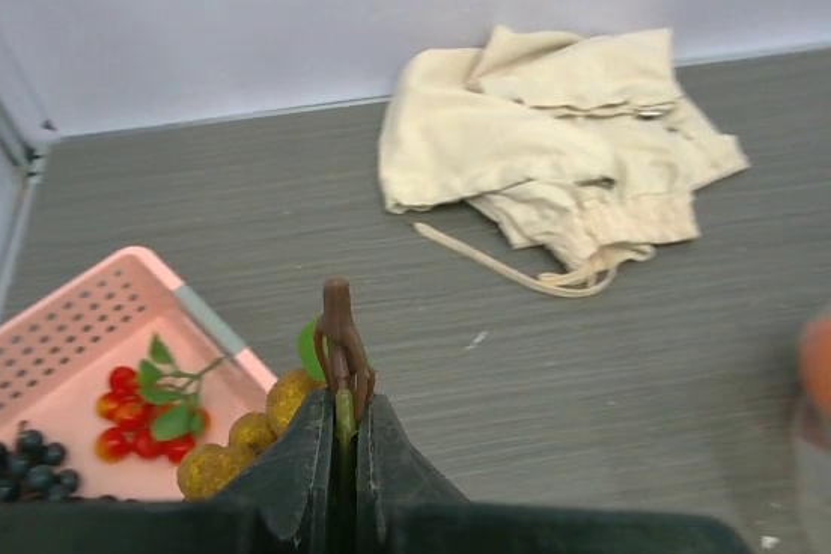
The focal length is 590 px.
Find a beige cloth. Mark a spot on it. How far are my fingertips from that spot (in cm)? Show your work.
Where the fingertips would meet: pixel (340, 403), depth ≈ 14.9 cm
Beige cloth: pixel (571, 137), depth ≈ 52.6 cm
Forward = object depth − fingertip depth = 52.6 − 14.9 = 37.7 cm
Right of the fingertips ≈ 20.1 cm
Down from the fingertips ≈ -19.5 cm
Total distance = √(forward² + right² + down²) = √(37.7² + 20.1² + (-19.5)²) = 47.0 cm
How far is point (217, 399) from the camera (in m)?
0.475
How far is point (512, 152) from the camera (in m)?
0.534
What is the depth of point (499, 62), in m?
0.609
